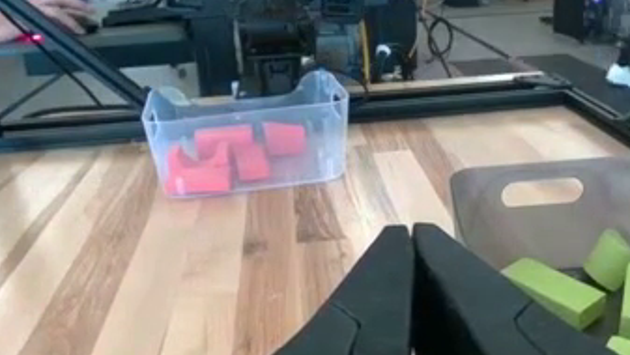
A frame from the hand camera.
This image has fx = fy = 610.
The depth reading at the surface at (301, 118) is 0.572 metres.
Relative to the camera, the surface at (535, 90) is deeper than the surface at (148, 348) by 0.397 metres.
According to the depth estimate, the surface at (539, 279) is 0.389 metres from the camera.
